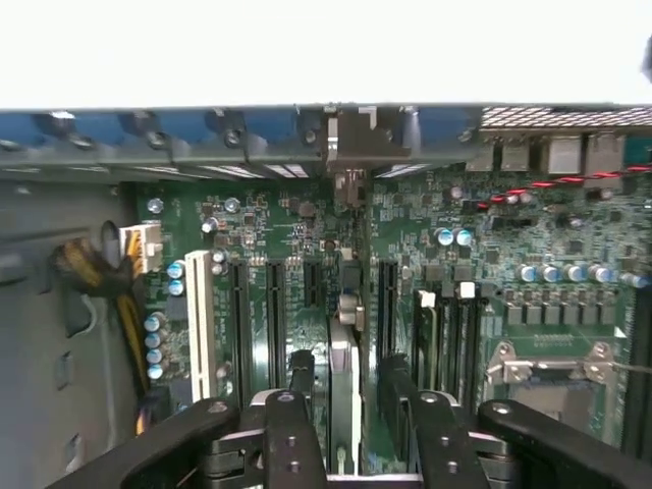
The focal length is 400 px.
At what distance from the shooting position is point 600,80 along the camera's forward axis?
65mm

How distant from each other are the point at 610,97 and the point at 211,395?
8.51 inches

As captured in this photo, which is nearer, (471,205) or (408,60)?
(408,60)

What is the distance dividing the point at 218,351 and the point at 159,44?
0.188m

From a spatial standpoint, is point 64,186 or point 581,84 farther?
point 64,186

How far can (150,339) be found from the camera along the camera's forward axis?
218mm

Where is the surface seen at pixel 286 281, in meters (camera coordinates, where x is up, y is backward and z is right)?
(-0.018, -0.221, -0.021)

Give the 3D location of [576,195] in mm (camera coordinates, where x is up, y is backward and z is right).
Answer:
(30, -215, 136)

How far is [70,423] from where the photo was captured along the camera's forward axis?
0.561 feet

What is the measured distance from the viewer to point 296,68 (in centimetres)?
6.4

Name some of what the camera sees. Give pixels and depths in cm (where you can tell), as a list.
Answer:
- CPU socket (555, 371): 22.5 cm
- gpu (343, 377)

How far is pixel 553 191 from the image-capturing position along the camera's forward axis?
0.215 m

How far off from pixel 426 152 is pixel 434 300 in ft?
0.368

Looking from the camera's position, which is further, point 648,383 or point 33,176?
point 648,383

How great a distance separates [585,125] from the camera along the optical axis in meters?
0.173

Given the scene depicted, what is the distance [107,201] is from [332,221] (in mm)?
115

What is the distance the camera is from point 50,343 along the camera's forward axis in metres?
0.159

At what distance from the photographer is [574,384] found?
0.226 m
